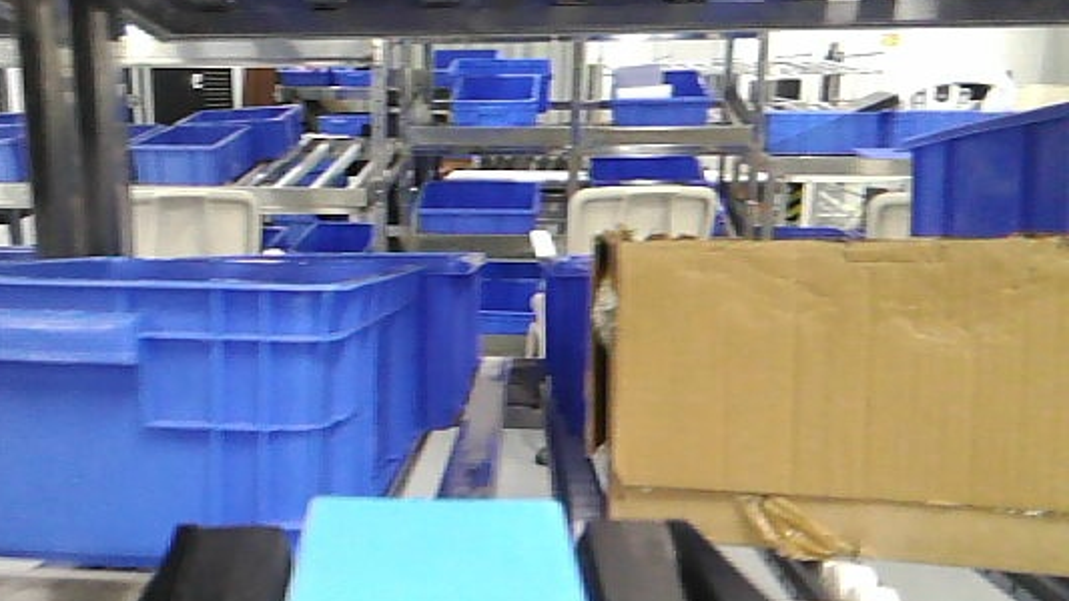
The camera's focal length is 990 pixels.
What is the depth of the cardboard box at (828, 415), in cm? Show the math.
Physical size ~ 18.6 cm
Opposite edges: (828, 556), (830, 244)
Apparent size = sqrt((830 - 828)**2 + (556 - 244)**2) = 312 px
Depth = focal length * physical size / apparent size = 990 * 18.6 / 312 = 59.0 cm
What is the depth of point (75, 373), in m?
0.554
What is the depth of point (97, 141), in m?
1.073
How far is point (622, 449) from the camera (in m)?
0.615
